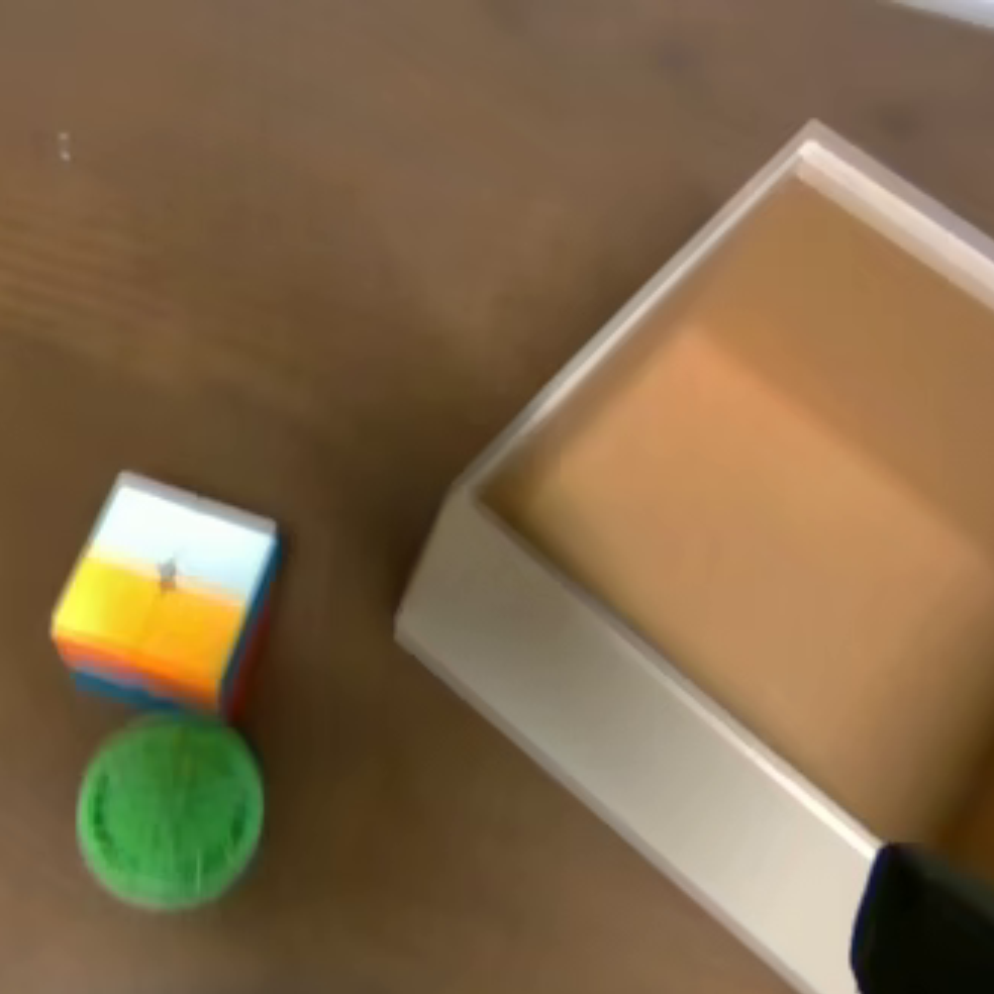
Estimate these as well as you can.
Which way must the camera pan, left or right, for the small colour cube at [162, 607] to arrive at the middle of the frame? Left
Where should a robot be, right or left of the green disc, to pull it away from the side edge of the picture it's nearest? Right
Using the usual image convention with the origin at the top-left corner, which has a smaller row index: the green disc or the small colour cube at [162, 607]? The small colour cube
